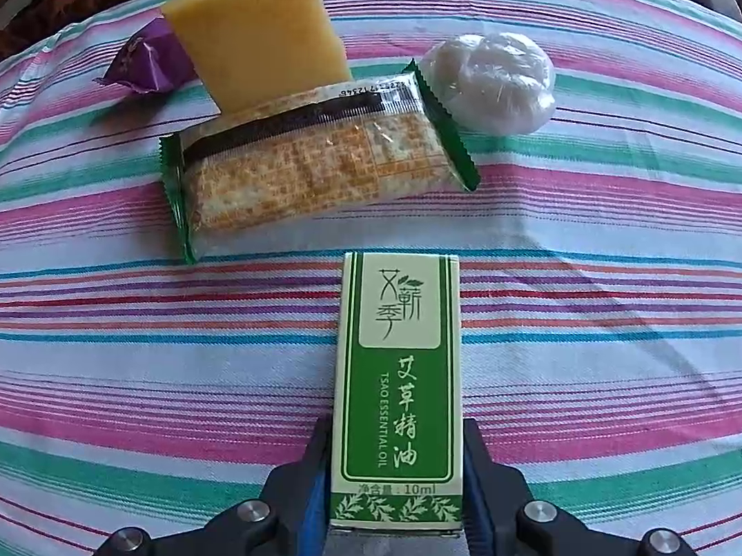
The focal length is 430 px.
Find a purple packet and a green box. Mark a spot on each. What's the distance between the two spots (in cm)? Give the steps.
Purple packet: pixel (153, 62), depth ~ 15.4 cm
Green box: pixel (398, 376), depth ~ 10.1 cm
Offset in the image plane ~ 18.3 cm
Depth offset = 15.4 - 10.1 = 5.3 cm
Straight-line distance = sqrt(offset in the image plane**2 + depth offset**2) = sqrt(18.3**2 + 5.3**2) = 19.1 cm
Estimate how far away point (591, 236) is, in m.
0.147
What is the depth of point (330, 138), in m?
0.137
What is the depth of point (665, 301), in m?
0.137
